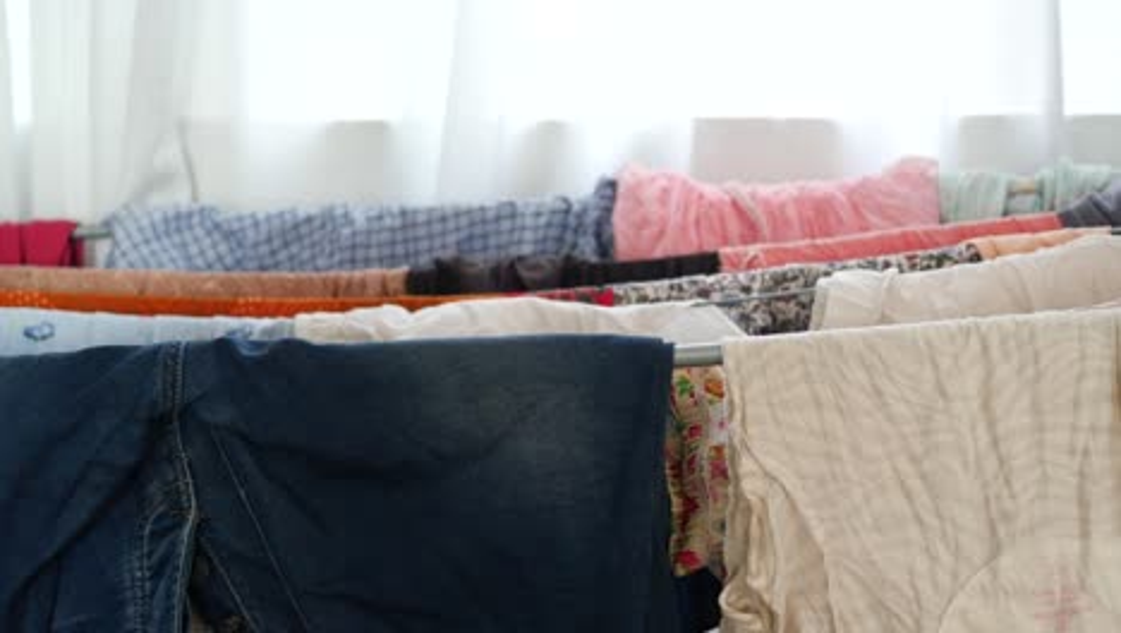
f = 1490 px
Input: Tell me whether the spot at pixel (920, 17) is closer to the camera than the cream fabric @ (520, 322). Return a boolean.
Output: false
Input: Please determine how far apart the hanging laundry @ (360, 236) and the cream fabric @ (520, 322) are.
Output: about 0.26 meters
Input: what depth is the floral patterned fabric @ (782, 288) at
Output: about 1.23 meters
Input: Which one's further back, the spot at pixel (513, 447) or the spot at pixel (724, 228)?
Output: the spot at pixel (724, 228)
Input: Please estimate how far the floral patterned fabric @ (782, 288) lies from the spot at pixel (286, 370).
Output: about 0.42 meters
